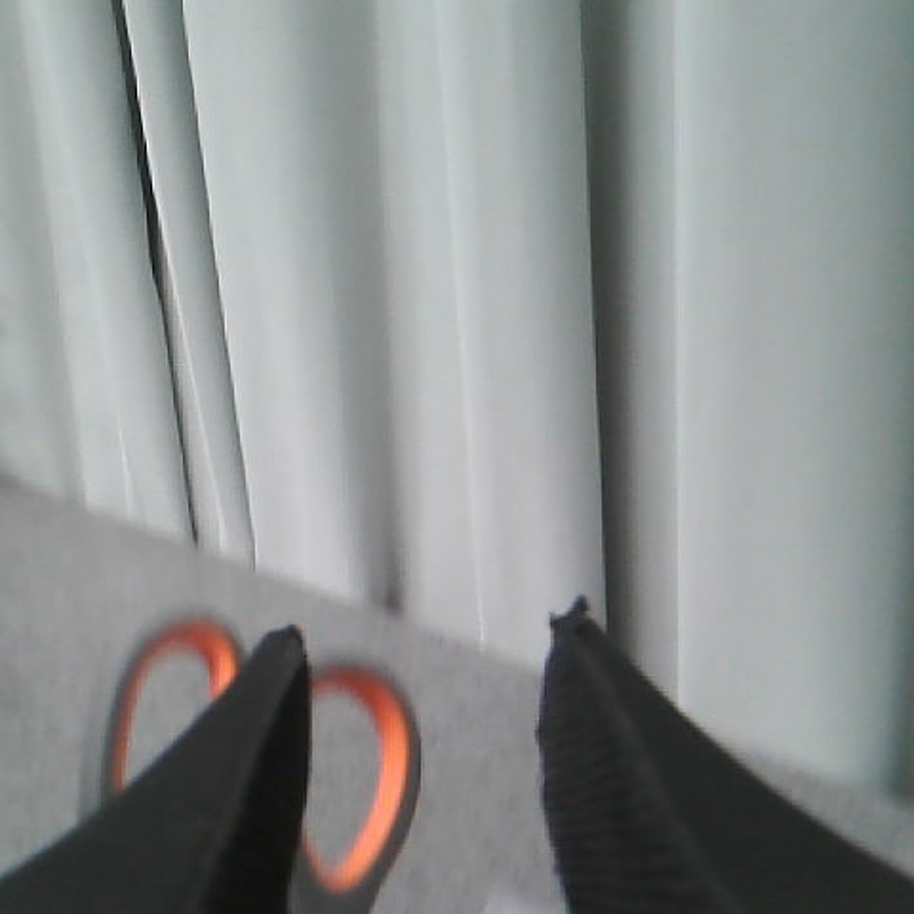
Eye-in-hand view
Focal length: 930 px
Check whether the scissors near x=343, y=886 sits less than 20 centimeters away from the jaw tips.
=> yep
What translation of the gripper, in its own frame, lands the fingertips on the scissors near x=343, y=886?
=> 1.8 centimeters left; 8.3 centimeters down; 4.9 centimeters forward
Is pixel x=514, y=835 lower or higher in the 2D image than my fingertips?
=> lower
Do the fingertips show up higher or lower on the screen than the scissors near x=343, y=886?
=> higher
